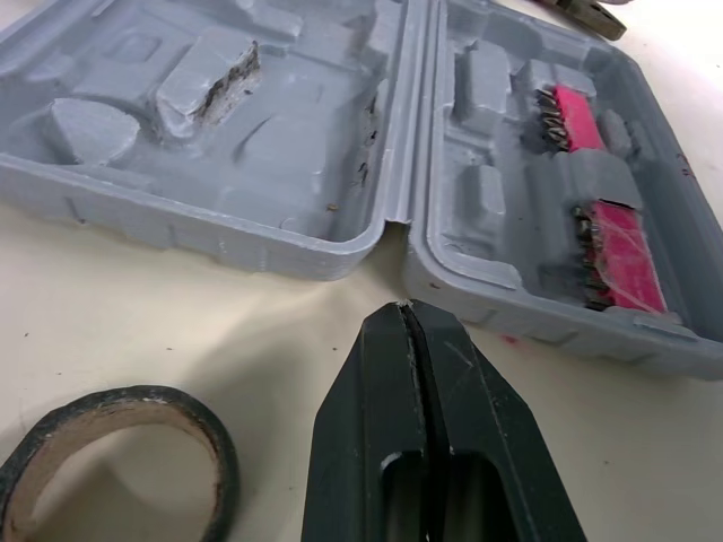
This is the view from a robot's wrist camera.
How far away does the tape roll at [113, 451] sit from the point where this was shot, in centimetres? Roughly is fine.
About 9 cm.
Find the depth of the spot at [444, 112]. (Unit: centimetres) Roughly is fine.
Approximately 17 cm.
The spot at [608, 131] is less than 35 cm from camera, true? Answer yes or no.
Yes
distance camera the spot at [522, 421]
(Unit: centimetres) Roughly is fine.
It's roughly 6 cm from the lens.
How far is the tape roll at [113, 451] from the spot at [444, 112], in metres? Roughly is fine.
0.15 m or so.
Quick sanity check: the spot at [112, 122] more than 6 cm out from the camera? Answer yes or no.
Yes
